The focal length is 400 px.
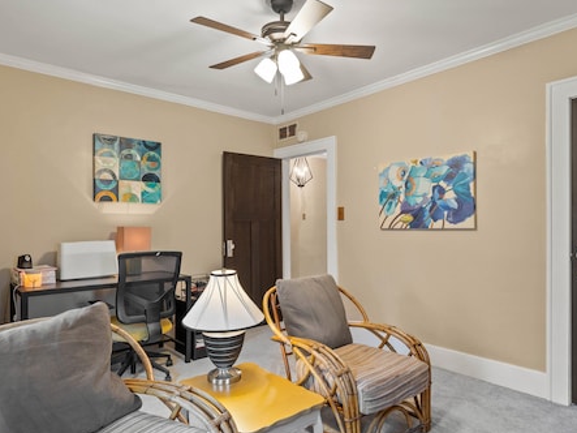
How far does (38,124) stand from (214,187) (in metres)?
1.74

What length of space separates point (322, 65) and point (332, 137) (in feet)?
3.24

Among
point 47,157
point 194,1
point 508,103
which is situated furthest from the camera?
point 47,157

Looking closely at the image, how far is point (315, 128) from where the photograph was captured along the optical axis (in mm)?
4534

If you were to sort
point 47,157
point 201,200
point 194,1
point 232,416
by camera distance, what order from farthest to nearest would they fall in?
point 201,200, point 47,157, point 194,1, point 232,416

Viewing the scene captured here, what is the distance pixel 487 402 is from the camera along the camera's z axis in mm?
2684

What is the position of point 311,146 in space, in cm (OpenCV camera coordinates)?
(27, -79, 456)

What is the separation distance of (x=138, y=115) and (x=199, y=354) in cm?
238

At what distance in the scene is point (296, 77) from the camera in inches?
104

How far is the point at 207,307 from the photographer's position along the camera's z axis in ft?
6.38

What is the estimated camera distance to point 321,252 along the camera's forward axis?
19.4 feet

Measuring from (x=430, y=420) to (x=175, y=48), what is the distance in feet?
10.3

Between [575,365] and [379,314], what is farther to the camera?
[379,314]

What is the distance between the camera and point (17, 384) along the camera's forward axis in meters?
1.36

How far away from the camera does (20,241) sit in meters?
3.36

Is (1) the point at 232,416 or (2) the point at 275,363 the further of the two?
(2) the point at 275,363

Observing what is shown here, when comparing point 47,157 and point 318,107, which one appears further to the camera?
point 318,107

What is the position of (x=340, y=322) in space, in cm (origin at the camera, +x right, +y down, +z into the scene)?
(35, 72, 266)

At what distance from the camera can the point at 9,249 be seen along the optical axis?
331 cm

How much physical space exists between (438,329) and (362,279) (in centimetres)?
89

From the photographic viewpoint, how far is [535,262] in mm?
2793

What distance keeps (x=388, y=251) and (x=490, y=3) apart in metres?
2.11

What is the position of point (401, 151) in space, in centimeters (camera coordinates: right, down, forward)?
(105, -59, 366)
